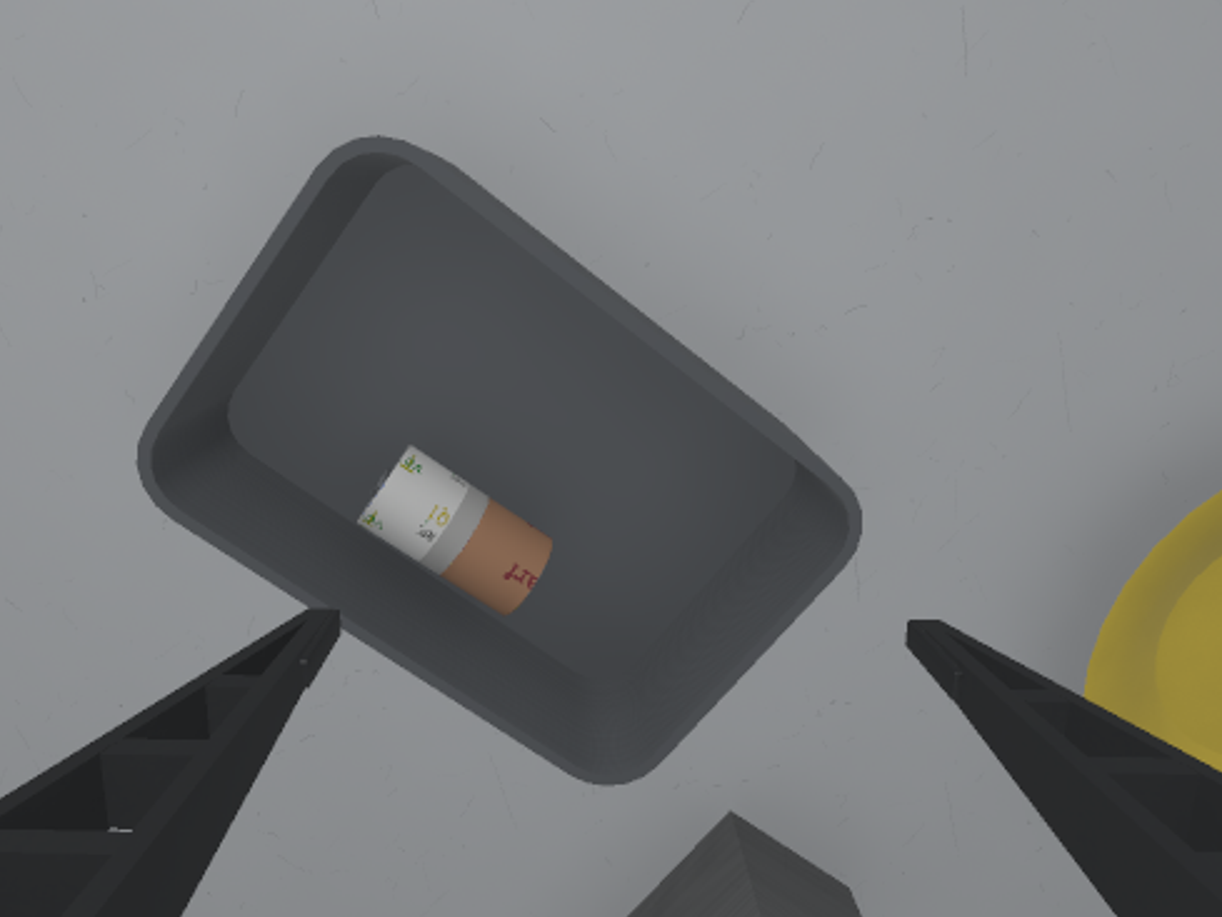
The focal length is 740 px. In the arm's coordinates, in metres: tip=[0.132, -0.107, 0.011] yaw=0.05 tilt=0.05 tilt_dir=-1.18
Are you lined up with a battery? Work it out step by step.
Battery: pixel (456, 530)
Going straight down, the gripper lands at: (595, 449)
Offset right in the picture ≈ -0.039 m
Offset up in the picture ≈ -0.015 m
Picture right, in the arm's axes = (cos(yaw), sin(yaw)) = (cos(0.05), sin(0.05)) = (0.999, 0.050)
Picture up, in the arm's axes = (-sin(yaw), cos(yaw)) = (-0.050, 0.999)
Move = offset right * picture right + offset up * picture up = -0.039 * (0.999, 0.050) + (-0.015) * (-0.050, 0.999) = (-0.038, -0.017) m
Goal = tip + move = (0.132, -0.107) + (-0.038, -0.017) = (0.094, -0.124) m
Length of the move = sqrt((-0.038)^2 + (-0.017)^2) = 0.042 m
Lined up (within 0.02 m)? 0.042 >= 0.02, so no
